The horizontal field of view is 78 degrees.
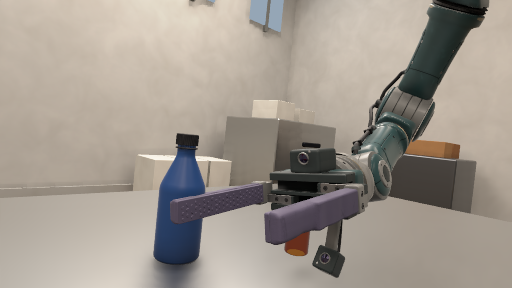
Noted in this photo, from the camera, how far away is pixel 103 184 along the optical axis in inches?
141.89

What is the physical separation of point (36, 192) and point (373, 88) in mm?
4257

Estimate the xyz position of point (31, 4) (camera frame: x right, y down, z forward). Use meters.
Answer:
(-2.135, -1.327, 3.001)

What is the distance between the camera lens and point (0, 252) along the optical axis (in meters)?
0.421

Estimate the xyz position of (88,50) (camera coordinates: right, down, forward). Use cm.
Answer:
(-179.0, -99.9, 337.2)

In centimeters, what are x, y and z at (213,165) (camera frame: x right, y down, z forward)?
(-50.6, 25.6, 376.0)

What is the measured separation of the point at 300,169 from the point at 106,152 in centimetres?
373.5

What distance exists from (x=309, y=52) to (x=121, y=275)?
5320 mm

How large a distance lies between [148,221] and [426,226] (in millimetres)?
681

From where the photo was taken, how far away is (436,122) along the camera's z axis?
386.5 centimetres

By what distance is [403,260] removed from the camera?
54.6cm

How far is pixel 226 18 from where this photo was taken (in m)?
4.574

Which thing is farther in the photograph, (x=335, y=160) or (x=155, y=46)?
(x=155, y=46)

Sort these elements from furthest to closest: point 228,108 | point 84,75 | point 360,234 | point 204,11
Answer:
point 228,108 → point 204,11 → point 84,75 → point 360,234

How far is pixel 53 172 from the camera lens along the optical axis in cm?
325.2

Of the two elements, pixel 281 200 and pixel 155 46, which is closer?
pixel 281 200

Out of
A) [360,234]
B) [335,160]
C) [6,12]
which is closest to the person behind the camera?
[335,160]

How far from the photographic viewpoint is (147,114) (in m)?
3.887

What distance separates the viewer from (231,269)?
1.445 ft

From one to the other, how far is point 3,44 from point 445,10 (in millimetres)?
3622

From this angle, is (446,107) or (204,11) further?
(204,11)

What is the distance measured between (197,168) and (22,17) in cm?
349.7

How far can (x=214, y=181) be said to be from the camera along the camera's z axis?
12.440 feet
